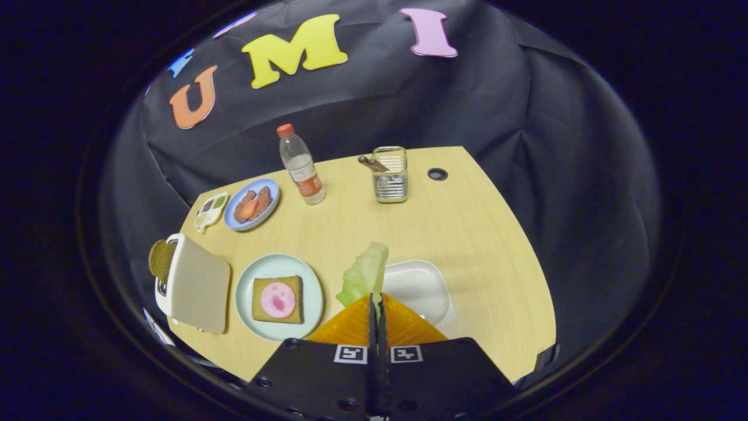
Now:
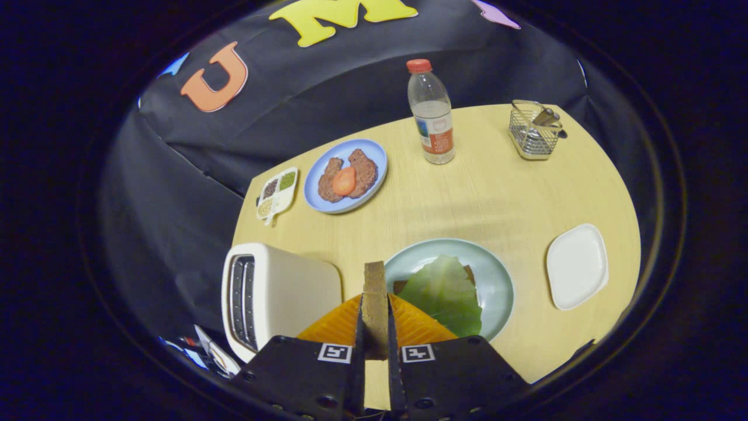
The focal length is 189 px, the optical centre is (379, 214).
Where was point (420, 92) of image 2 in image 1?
[284, 150]
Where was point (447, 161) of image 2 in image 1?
[316, 201]
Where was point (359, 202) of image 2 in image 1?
[251, 224]
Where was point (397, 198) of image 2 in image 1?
[275, 226]
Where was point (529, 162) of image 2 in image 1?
[382, 204]
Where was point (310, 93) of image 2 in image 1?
[251, 132]
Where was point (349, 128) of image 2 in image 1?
[274, 166]
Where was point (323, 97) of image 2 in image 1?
[259, 137]
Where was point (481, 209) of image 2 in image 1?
[323, 239]
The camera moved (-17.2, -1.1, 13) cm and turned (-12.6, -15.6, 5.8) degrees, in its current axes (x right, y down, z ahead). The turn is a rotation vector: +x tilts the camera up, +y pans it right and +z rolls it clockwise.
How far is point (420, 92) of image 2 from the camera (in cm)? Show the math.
Same point in image 1: (284, 150)
Lens distortion: too large to triangulate
Estimated depth ≈ 19.9 cm
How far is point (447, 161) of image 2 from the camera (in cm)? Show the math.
Same point in image 1: (316, 201)
Lens distortion: too large to triangulate
Estimated depth ≈ 33.4 cm
